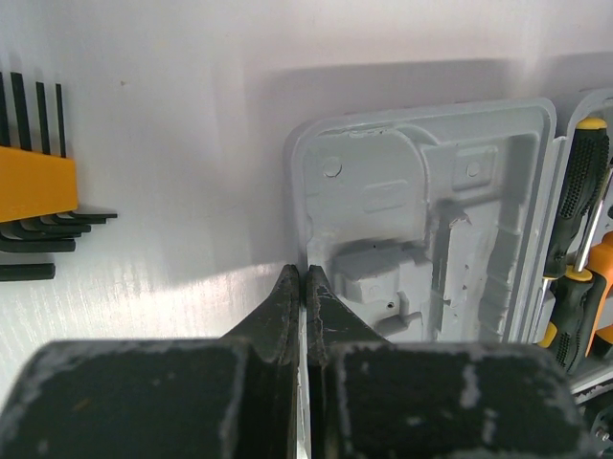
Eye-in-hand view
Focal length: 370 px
Of the surface at x=166, y=48 and the surface at x=440, y=190, the more remote from the camera is the surface at x=440, y=190.
Relative to the camera, the surface at x=598, y=325 sits at a depth of 0.247 metres.
The surface at x=86, y=178 is at a depth of 0.122 metres.
Depth comparison of the surface at x=545, y=316 and the surface at x=409, y=60: the farther is the surface at x=545, y=316.
The surface at x=495, y=163 has a depth from the camera of 0.174 metres.
The distance from the surface at x=409, y=60 to the surface at x=598, y=325 is 0.225 metres.
